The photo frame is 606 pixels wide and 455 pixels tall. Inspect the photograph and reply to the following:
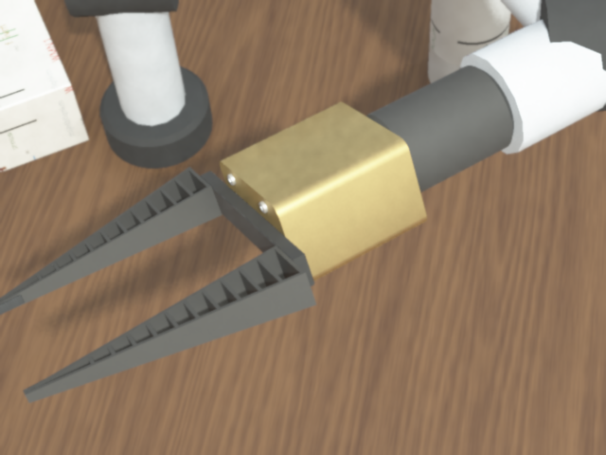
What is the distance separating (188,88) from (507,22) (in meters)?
0.25

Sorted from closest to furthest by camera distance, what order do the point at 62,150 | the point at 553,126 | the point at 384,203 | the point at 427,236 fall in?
1. the point at 384,203
2. the point at 553,126
3. the point at 427,236
4. the point at 62,150

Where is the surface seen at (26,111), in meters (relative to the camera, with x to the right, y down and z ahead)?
(-0.207, -0.087, 0.877)

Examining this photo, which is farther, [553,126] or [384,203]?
[553,126]

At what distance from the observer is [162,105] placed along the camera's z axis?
87.4 cm

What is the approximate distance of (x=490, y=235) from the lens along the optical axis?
858 mm

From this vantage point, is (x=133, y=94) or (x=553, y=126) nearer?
(x=553, y=126)

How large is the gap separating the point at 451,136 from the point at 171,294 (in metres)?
0.39

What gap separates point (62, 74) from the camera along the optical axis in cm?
88.0

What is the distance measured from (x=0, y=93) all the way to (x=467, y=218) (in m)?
0.36

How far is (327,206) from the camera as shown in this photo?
1.561 feet

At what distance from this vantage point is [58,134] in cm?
91.0

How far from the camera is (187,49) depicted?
3.213ft

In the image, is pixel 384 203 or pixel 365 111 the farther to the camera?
pixel 365 111

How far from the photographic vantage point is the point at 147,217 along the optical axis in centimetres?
53.9

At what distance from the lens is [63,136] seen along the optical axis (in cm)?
91.5

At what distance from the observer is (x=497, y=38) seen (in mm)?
882

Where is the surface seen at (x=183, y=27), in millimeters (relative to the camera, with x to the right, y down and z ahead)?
(-102, -170, 994)

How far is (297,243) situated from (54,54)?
1.565 feet

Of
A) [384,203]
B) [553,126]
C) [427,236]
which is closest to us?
[384,203]

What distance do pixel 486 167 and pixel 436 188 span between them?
43mm

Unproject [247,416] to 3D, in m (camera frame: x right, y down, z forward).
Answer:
(-0.037, 0.127, 0.786)

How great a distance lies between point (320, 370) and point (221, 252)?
0.12 metres
